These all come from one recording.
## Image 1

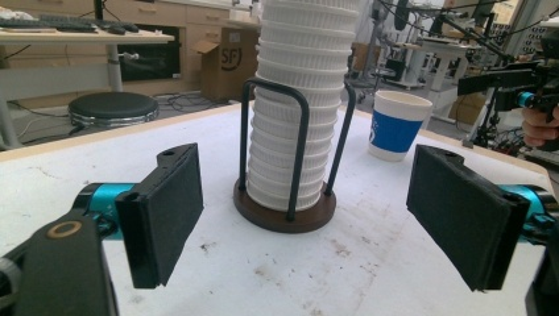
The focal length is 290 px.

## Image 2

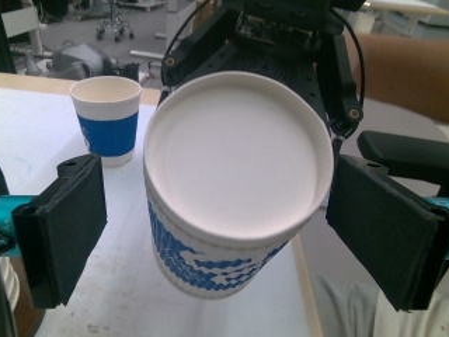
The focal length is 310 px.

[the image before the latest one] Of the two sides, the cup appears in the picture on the right.
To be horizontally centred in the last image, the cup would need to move right.
